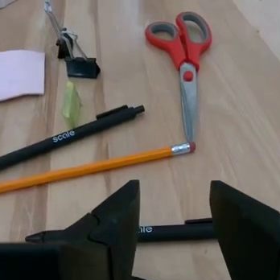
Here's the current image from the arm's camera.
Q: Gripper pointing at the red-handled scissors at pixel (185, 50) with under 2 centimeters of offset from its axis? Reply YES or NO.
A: NO.
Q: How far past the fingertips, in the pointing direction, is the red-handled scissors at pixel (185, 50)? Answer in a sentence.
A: The forward offset of the red-handled scissors at pixel (185, 50) from the gripper's fingertips along the gripper's axis is 20.7 centimeters.
